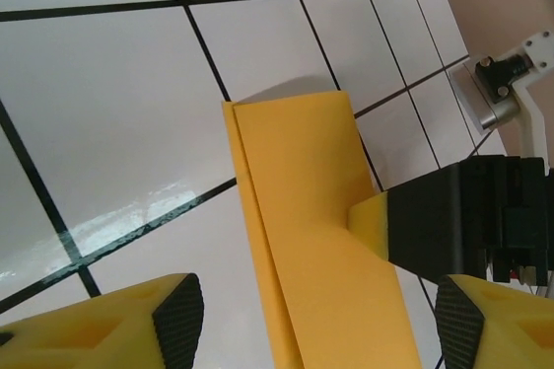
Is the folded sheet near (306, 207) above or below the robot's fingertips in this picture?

above

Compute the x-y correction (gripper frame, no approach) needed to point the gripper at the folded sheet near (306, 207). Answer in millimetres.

7 to the left, 61 down

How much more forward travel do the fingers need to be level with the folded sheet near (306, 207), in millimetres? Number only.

123

